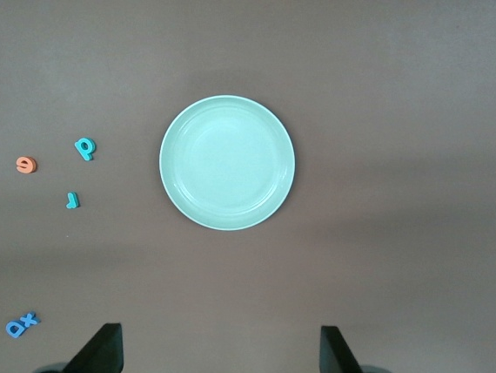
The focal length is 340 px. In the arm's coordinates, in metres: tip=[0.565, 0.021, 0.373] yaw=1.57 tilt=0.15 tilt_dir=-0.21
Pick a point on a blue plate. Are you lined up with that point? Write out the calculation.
Blue plate: pixel (228, 157)
Going straight down, the gripper lands at: (245, 185)
Offset right in the image ≈ -0.025 m
Offset up in the image ≈ 0.044 m
Image right, in the arm's axes = (cos(yaw), sin(yaw)) = (cos(1.57), sin(1.57)) = (0.001, 1.000)
Image up, in the arm's axes = (-sin(yaw), cos(yaw)) = (-1.000, 0.001)
Move = offset right × image right + offset up × image up = -0.025 × (0.001, 1.000) + 0.044 × (-1.000, 0.001) = (-0.044, -0.025) m
New position = tip + move = (0.565, 0.021) + (-0.044, -0.025) = (0.521, -0.004) m
Length of the move = √((-0.044)² + (-0.025)²) = 0.051 m
Lined up (within 0.02 m)? 0.051 ≥ 0.02, so no
